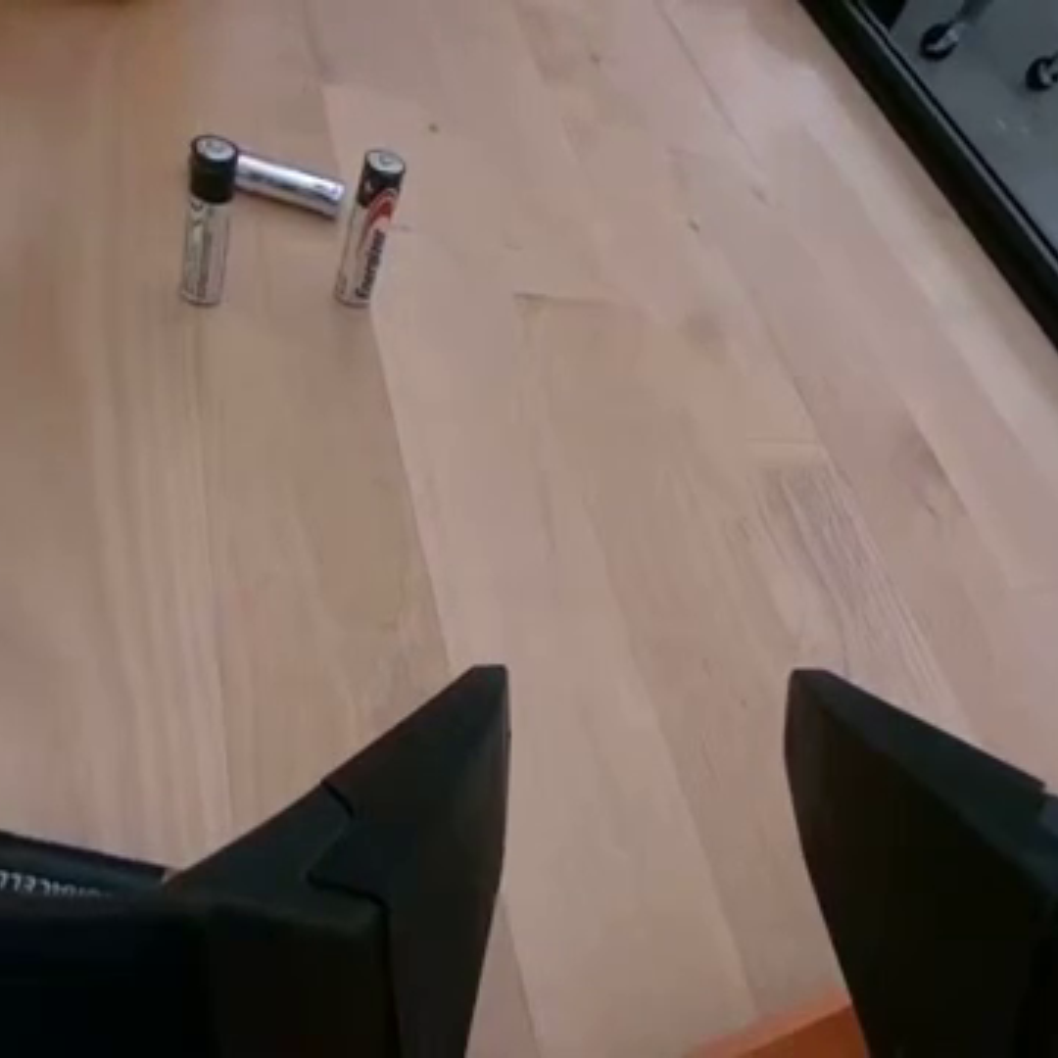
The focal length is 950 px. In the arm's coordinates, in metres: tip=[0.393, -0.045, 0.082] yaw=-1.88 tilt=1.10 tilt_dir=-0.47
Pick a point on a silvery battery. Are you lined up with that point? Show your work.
Silvery battery: at (280, 180)
Where the gripper would land if lowered vertically: (480, 924)
Offset right in the picture ≈ -0.074 m
Offset up in the picture ≈ 0.186 m
Picture right, in the arm's axes = (cos(yaw), sin(yaw)) = (cos(-1.88), sin(-1.88)) = (-0.304, -0.953)
Picture up, in the arm's axes = (-sin(yaw), cos(yaw)) = (0.953, -0.304)
Move = offset right × picture right + offset up × picture up = -0.074 × (-0.304, -0.953) + 0.186 × (0.953, -0.304) = (0.200, 0.014) m
New position = tip + move = (0.393, -0.045) + (0.200, 0.014) = (0.593, -0.031) m
Distance to move = √(0.200² + 0.014²) = 0.200 m
Lined up (within 0.02 m)? 0.200 ≥ 0.02, so no
